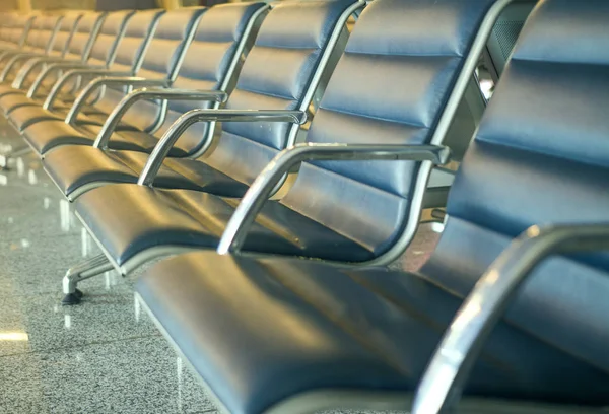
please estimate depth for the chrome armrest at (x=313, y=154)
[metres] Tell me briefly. The estimated depth of the chrome armrest at (x=313, y=154) from the camera is 1.877 metres.
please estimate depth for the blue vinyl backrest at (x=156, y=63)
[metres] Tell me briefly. The estimated depth of the blue vinyl backrest at (x=156, y=63) from the camera is 3.469 metres.
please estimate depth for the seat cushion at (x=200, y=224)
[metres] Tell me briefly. The estimated depth of the seat cushion at (x=200, y=224) from the camera is 1.993 metres.
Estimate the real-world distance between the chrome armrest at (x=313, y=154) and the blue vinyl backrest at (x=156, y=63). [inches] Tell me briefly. The chrome armrest at (x=313, y=154) and the blue vinyl backrest at (x=156, y=63) are 67.3 inches apart.
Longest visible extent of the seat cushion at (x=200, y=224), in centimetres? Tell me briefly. End to end, the seat cushion at (x=200, y=224) spans about 56.4 centimetres.
